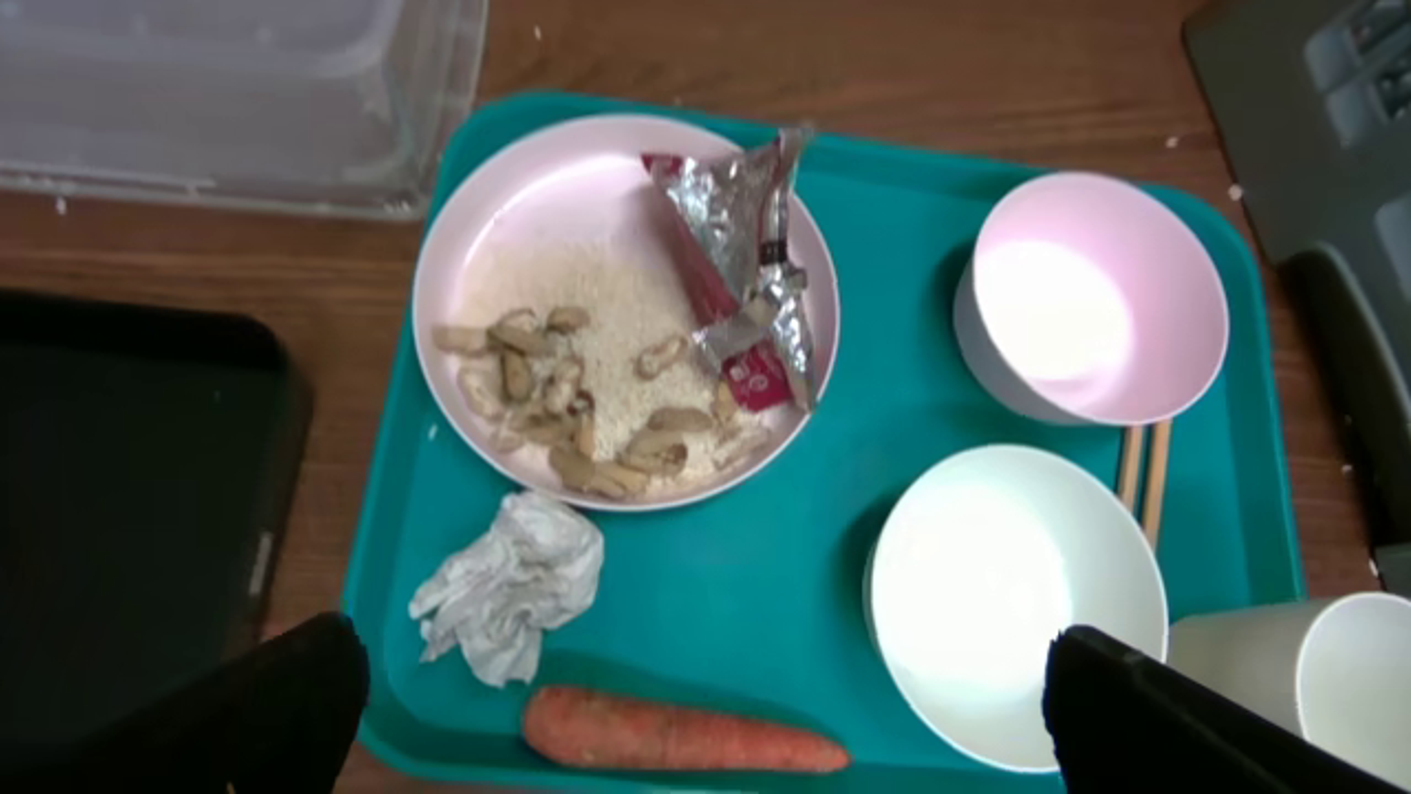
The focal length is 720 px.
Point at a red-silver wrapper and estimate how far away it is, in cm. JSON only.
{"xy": [741, 279], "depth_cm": 29.2}
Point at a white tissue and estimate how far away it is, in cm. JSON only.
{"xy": [512, 585], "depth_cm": 27.4}
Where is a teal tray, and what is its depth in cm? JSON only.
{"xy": [722, 627], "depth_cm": 30.1}
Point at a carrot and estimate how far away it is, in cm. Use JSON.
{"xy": [589, 728], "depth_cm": 25.9}
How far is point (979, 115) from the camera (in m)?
0.393
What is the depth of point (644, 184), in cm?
34.7
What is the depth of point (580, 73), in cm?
37.1
